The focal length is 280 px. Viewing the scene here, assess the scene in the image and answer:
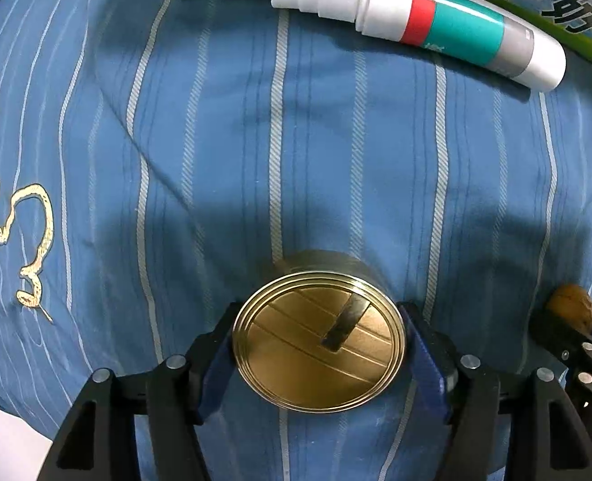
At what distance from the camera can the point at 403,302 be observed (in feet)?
0.335

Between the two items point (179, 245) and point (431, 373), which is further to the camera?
point (179, 245)

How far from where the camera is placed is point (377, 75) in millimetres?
87

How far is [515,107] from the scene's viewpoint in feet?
0.282

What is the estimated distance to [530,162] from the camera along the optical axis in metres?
0.089

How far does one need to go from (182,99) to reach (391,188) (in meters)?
0.087

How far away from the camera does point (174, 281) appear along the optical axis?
0.359 feet

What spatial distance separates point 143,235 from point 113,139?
0.149 feet

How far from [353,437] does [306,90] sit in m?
0.160

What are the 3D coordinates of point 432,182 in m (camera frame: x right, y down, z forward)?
(0.051, -0.022, 0.094)

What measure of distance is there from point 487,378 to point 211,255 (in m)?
0.104

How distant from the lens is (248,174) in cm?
9.7

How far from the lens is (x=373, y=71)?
87mm

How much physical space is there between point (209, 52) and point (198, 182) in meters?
0.053

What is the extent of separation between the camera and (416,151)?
0.090 meters

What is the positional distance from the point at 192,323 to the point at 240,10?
0.134 meters

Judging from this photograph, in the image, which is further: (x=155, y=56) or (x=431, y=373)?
(x=155, y=56)

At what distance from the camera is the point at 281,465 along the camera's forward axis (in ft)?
0.404

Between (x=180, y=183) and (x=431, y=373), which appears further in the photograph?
(x=180, y=183)

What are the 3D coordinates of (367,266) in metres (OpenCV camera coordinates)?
(0.026, 0.010, 0.100)

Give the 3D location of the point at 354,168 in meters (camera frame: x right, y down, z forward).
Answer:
(0.020, -0.025, 0.092)
